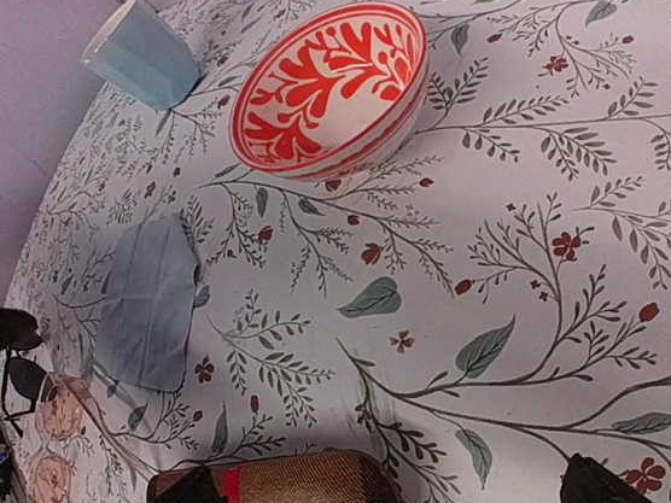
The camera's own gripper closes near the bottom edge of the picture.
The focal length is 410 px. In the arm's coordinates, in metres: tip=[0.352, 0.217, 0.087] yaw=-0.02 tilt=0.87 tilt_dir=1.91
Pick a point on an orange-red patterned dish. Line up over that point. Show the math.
Orange-red patterned dish: pixel (331, 101)
Spot straight below the gripper: (465, 461)
Gap right in the image: about -0.061 m
Gap up in the image: about 0.202 m
Image right, in the arm's axes = (cos(yaw), sin(yaw)) = (cos(-0.02), sin(-0.02)) = (1.000, -0.020)
Image up, in the arm's axes = (-sin(yaw), cos(yaw)) = (0.020, 1.000)
Move = gap right * image right + gap up * image up = -0.061 * (1.000, -0.020) + 0.202 * (0.020, 1.000) = (-0.057, 0.203) m
Goal = tip + move = (0.352, 0.217) + (-0.057, 0.203) = (0.295, 0.420) m
Length of the move = sqrt((-0.057)^2 + 0.203^2) = 0.211 m
Lined up before moving (within 0.02 m)? 0.211 >= 0.02, so no
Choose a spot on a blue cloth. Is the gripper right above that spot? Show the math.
Blue cloth: pixel (151, 286)
Spot straight below the gripper: (465, 461)
Gap right in the image: about -0.232 m
Gap up in the image: about 0.114 m
Image right, in the arm's axes = (cos(yaw), sin(yaw)) = (cos(-0.02), sin(-0.02)) = (1.000, -0.020)
Image up, in the arm's axes = (-sin(yaw), cos(yaw)) = (0.020, 1.000)
Move = gap right * image right + gap up * image up = -0.232 * (1.000, -0.020) + 0.114 * (0.020, 1.000) = (-0.230, 0.119) m
Goal = tip + move = (0.352, 0.217) + (-0.230, 0.119) = (0.122, 0.336) m
Length of the move = sqrt((-0.230)^2 + 0.119^2) = 0.259 m
Lined up (within 0.02 m)? 0.259 >= 0.02, so no
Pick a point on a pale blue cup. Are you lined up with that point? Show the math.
Pale blue cup: pixel (135, 51)
Spot straight below the gripper: (465, 461)
Gap right in the image: about -0.236 m
Gap up in the image: about 0.309 m
Image right, in the arm's axes = (cos(yaw), sin(yaw)) = (cos(-0.02), sin(-0.02)) = (1.000, -0.020)
Image up, in the arm's axes = (-sin(yaw), cos(yaw)) = (0.020, 1.000)
Move = gap right * image right + gap up * image up = -0.236 * (1.000, -0.020) + 0.309 * (0.020, 1.000) = (-0.230, 0.314) m
Goal = tip + move = (0.352, 0.217) + (-0.230, 0.314) = (0.122, 0.531) m
Length of the move = sqrt((-0.230)^2 + 0.314^2) = 0.389 m
Lined up (within 0.02 m)? 0.389 >= 0.02, so no
